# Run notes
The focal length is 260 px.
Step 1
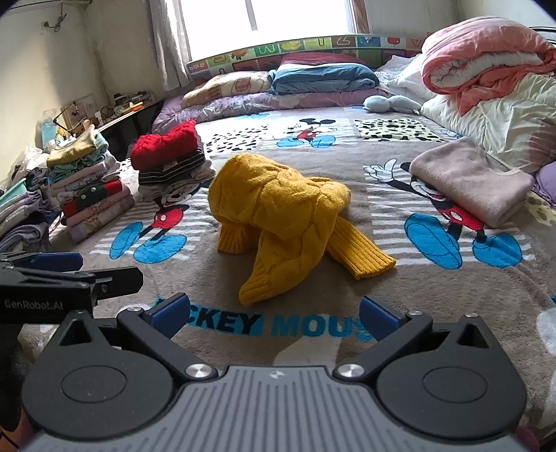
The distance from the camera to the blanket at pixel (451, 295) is 0.266 m.
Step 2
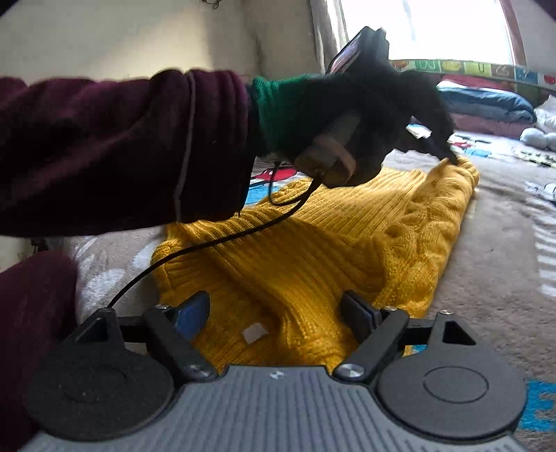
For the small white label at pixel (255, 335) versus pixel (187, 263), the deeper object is pixel (187, 263).
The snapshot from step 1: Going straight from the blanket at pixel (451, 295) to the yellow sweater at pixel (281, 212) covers 0.242 m.
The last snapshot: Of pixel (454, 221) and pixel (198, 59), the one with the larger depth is pixel (198, 59).
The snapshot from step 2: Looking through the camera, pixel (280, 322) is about 0.137 m away.
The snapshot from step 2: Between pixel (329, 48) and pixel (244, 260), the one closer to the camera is pixel (244, 260).
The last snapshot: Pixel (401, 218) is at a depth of 0.208 m.
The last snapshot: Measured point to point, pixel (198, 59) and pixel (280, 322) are 2.255 m apart.
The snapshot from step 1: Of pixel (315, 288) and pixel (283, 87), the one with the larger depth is pixel (283, 87).
